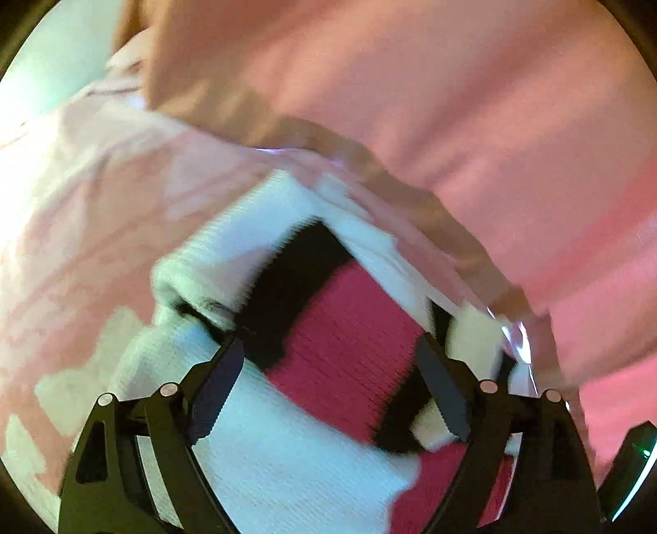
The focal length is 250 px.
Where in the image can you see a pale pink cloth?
(82, 197)

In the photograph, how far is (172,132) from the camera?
0.724 feet

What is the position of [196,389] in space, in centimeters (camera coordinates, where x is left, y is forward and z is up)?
(4.3, 6.8, -4.0)

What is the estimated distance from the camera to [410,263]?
0.307 m

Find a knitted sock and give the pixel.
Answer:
(341, 329)

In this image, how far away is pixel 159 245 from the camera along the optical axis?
0.539 feet

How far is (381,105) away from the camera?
0.214 metres

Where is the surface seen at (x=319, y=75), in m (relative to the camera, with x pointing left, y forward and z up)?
(0.008, 0.200, 0.193)

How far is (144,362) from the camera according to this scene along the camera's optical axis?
4.44 inches

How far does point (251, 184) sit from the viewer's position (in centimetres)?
24.7

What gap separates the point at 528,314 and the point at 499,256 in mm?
153

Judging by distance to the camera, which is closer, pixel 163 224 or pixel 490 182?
pixel 163 224

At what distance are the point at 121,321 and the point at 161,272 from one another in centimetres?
4.9

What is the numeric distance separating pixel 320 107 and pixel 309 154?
0.077 metres

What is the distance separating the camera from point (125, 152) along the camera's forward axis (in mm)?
179

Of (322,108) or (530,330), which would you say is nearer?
(322,108)

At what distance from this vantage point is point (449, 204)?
0.948 feet

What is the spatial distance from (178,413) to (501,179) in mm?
334

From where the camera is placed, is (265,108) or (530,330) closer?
(265,108)
